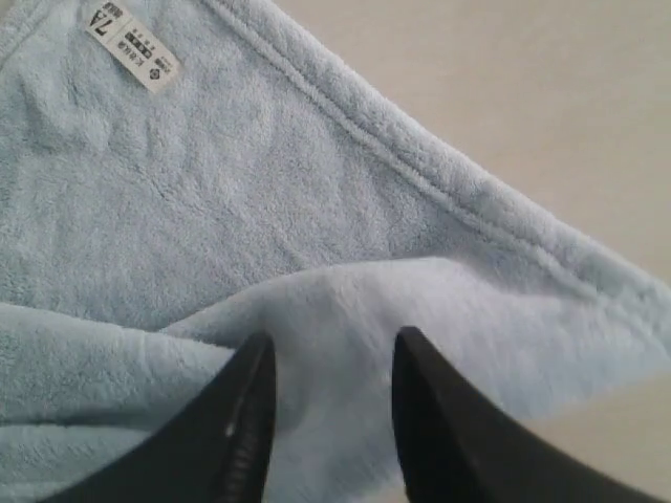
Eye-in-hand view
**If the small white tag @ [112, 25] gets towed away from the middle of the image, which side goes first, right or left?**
left

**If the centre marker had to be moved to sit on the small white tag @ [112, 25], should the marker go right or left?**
left

